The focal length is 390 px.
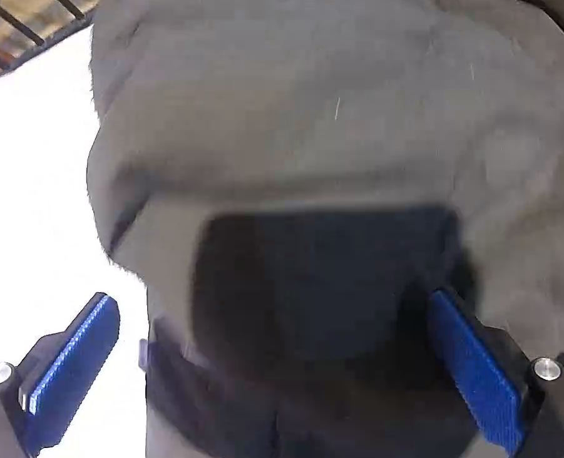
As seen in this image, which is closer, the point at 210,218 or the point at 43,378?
the point at 43,378

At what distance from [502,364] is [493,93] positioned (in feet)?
0.34

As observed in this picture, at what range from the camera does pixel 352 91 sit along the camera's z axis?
0.14 metres

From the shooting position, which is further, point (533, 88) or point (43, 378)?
point (533, 88)

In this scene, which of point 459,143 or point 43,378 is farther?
point 459,143

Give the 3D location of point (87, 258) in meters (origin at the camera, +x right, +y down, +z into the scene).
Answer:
(-0.110, 0.020, 0.198)

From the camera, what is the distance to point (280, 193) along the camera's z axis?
13.4 cm

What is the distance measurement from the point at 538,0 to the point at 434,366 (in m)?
0.18

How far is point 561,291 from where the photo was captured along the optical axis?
0.11 m

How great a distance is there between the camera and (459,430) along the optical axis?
0.372 feet

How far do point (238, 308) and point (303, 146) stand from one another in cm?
6.2

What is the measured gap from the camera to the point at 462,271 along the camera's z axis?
0.402ft

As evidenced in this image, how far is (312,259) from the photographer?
0.13 meters

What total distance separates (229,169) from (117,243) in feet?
0.19

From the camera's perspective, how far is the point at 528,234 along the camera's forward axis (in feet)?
0.39

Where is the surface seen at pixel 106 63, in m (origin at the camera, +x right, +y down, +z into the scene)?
(-0.082, -0.074, 0.151)

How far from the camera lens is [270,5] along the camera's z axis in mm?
146

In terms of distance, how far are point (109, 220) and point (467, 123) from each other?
144 mm

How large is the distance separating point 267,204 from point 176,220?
35mm

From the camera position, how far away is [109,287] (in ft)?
0.64

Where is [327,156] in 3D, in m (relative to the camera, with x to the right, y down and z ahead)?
(0.016, -0.025, 0.132)
